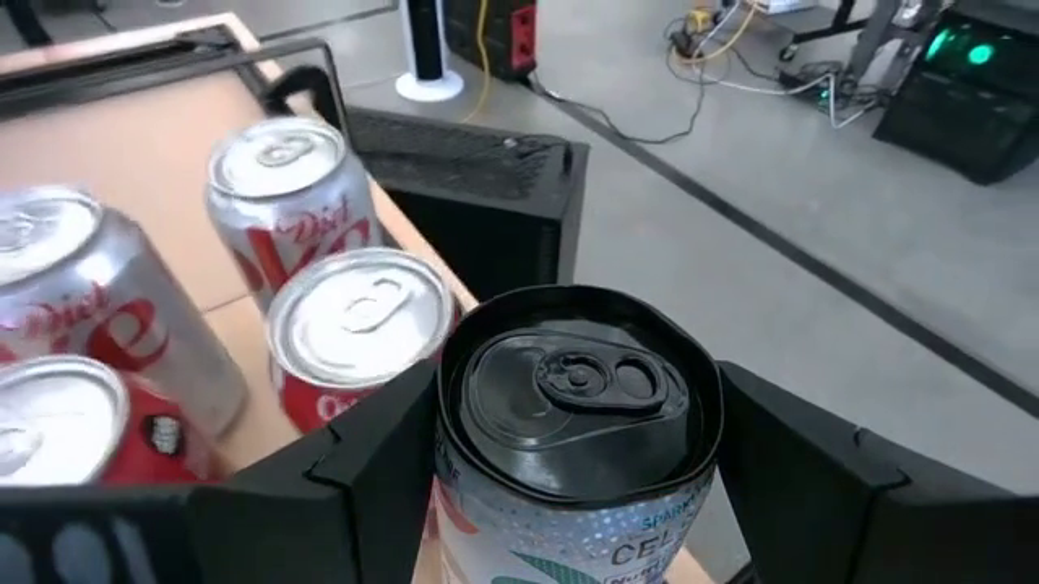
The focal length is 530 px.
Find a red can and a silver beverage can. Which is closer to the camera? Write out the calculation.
Red can: pixel (94, 430), depth ≈ 13.4 cm
Silver beverage can: pixel (289, 205), depth ≈ 20.1 cm
Depths: 13.4 < 20.1
Answer: red can
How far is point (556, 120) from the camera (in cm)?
204.7
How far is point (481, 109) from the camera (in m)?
2.045
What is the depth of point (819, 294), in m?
1.509
